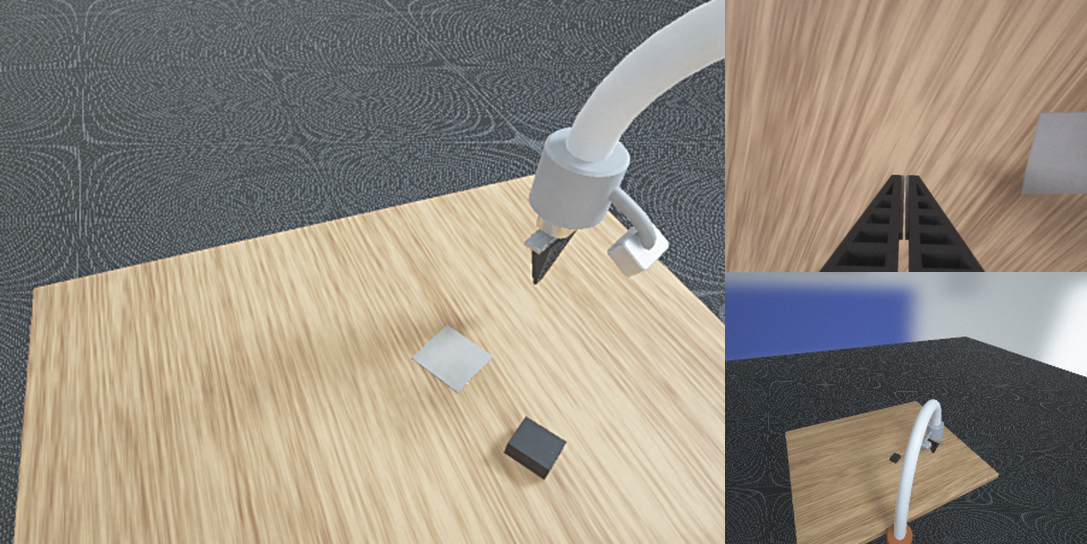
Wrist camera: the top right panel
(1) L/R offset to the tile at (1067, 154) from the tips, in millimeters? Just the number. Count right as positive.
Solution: 109
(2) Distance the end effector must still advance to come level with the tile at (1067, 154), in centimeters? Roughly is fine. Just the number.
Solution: 5
